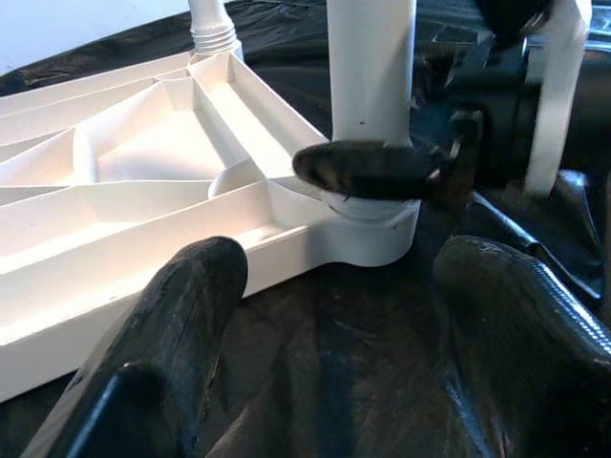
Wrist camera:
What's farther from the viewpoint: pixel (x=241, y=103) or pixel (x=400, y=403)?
pixel (x=241, y=103)
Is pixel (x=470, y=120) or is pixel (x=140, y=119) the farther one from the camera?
pixel (x=140, y=119)
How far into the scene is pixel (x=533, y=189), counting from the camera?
0.157 m
